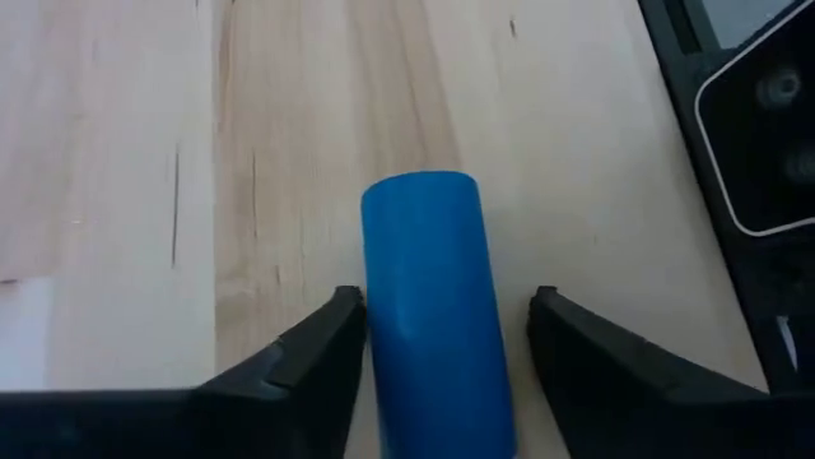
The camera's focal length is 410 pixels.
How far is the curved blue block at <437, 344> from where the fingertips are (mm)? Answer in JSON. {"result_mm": 32}
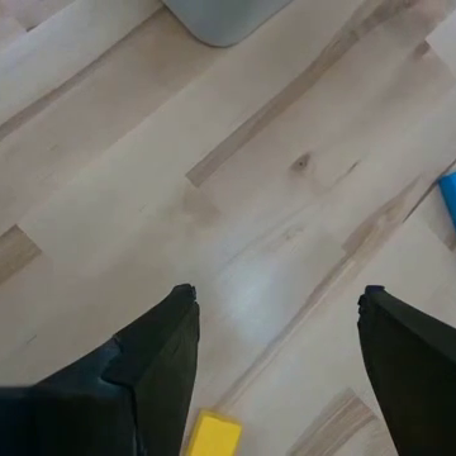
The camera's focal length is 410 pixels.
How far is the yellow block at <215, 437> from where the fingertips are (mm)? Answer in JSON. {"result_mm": 165}
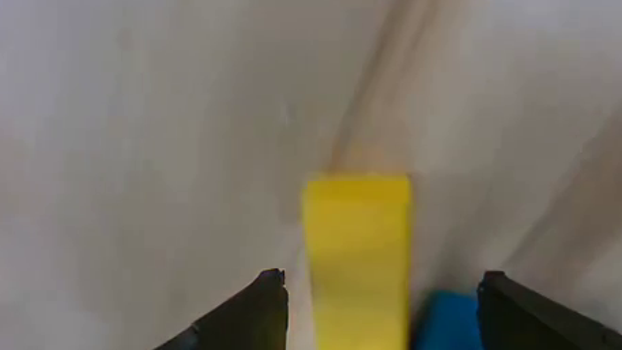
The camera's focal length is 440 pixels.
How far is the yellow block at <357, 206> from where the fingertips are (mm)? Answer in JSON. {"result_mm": 23}
